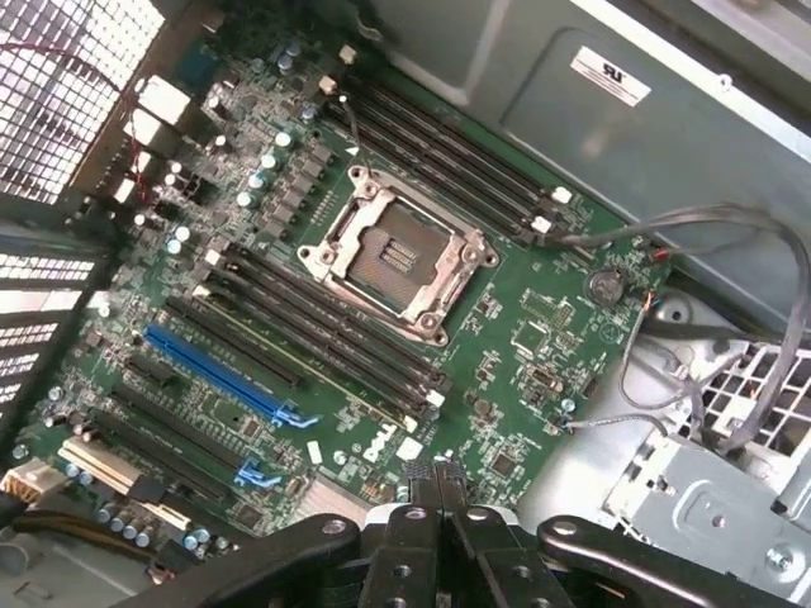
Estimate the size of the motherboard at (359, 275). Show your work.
Real span ≈ 30.3 cm
Edge pixels: (202, 556), (453, 110)
Span in the image = √((453 - 202)² + (556 - 110)²) = 512 px
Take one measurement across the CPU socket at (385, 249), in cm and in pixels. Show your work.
Real span ≈ 8.4 cm
Edge pixels: (337, 219), (459, 295)
Span in the image = √((459 - 337)² + (295 - 219)²) = 144 px
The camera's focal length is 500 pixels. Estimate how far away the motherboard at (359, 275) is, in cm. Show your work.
Depth = focal length · real span / span in the image = 500 · 30.3 / 512 = 29.6 cm
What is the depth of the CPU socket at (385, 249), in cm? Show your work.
Depth = focal length · real span / span in the image = 500 · 8.4 / 144 = 29.2 cm
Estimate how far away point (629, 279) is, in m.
0.299
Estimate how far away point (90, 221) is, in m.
0.279
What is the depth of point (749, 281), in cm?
27.5
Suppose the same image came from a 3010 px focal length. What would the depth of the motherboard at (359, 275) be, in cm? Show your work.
Depth = focal length · real span / span in the image = 3010 · 30.3 / 512 = 178.1 cm
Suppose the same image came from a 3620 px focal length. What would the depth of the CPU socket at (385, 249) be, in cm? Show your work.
Depth = focal length · real span / span in the image = 3620 · 8.4 / 144 = 211.2 cm
